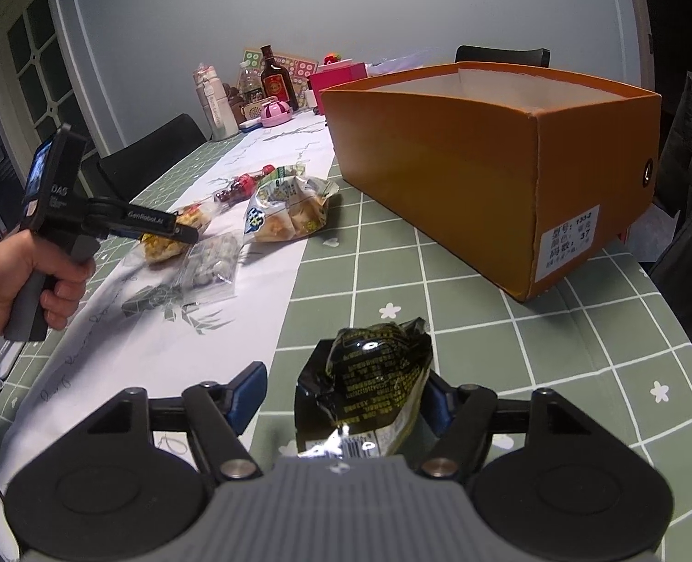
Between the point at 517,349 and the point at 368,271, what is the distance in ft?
0.412

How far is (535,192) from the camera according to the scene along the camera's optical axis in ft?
0.485

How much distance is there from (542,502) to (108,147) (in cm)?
167.9

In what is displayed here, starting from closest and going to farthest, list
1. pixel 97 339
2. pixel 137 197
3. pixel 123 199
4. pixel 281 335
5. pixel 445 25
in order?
pixel 281 335 → pixel 97 339 → pixel 137 197 → pixel 123 199 → pixel 445 25

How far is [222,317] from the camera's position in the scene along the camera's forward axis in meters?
0.255

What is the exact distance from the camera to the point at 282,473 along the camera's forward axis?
53mm

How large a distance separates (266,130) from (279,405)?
2.791ft

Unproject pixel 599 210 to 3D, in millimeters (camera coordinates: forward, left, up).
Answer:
(182, -172, 49)

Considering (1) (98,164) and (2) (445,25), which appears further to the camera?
(2) (445,25)

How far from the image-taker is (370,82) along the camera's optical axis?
1.215ft

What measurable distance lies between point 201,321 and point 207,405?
194 millimetres

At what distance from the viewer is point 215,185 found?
55.6cm

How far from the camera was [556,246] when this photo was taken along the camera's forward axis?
0.176 m

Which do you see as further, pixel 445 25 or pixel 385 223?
pixel 445 25

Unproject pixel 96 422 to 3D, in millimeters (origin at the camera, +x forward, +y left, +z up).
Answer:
(63, 62, -35)

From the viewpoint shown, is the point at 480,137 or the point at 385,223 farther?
the point at 385,223

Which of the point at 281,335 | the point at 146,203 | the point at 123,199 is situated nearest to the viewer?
the point at 281,335

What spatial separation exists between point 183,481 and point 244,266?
0.272 m

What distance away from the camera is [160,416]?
76 mm

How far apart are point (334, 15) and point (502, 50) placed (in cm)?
57.0

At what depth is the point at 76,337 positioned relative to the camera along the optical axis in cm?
28.9

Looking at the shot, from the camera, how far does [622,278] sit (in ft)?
0.603

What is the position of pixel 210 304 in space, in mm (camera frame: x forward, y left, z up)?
(272, 114, -19)
